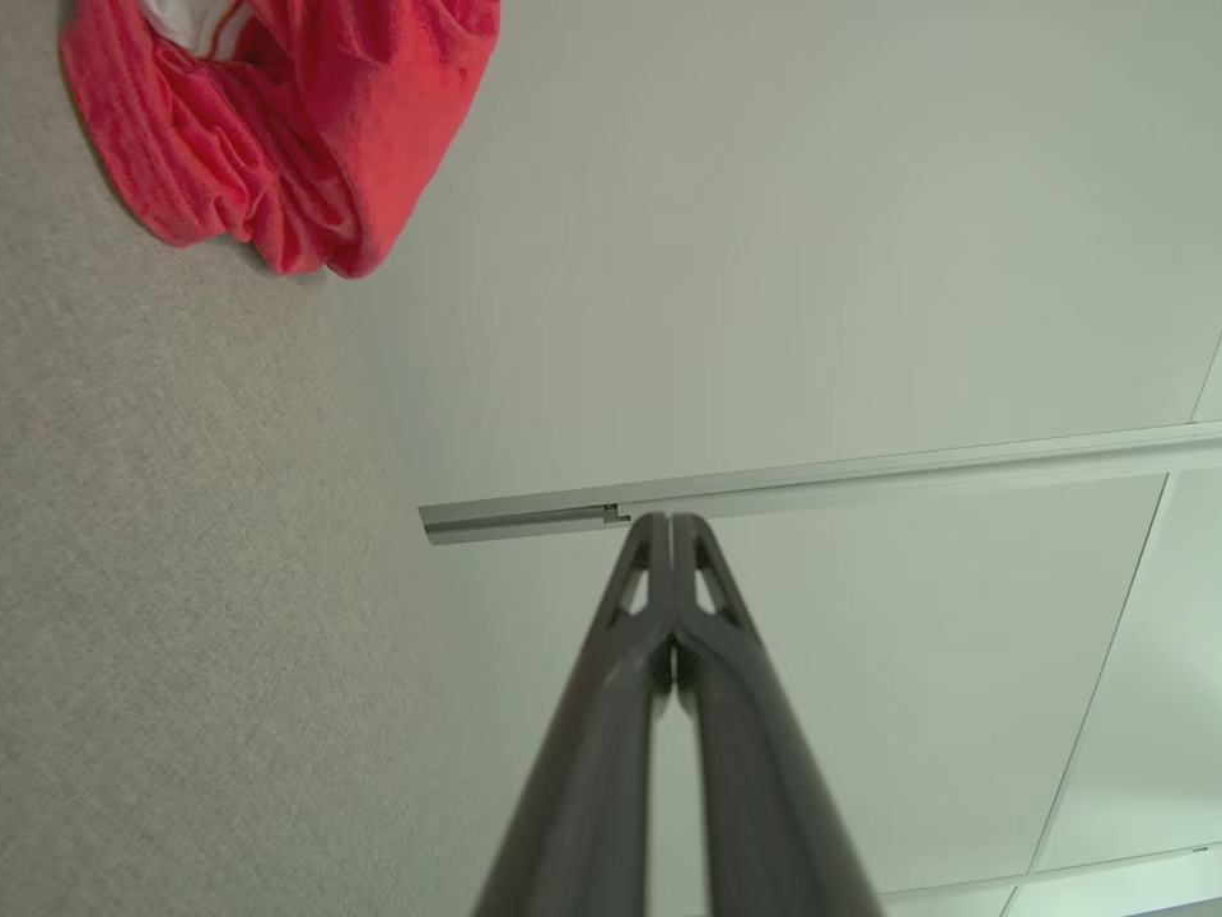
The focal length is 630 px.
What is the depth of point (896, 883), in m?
1.310
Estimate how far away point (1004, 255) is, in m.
0.691
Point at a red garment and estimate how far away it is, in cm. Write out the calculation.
Location: (273, 148)
Edges: (92, 138), (452, 138)
Size in the image = 452 - 92 = 360 px
Real size ≈ 12.3 cm
Distance from the camera = focal length × real size / size in the image = 630 × 12.3 / 360 = 21.5 cm
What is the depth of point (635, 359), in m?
0.713
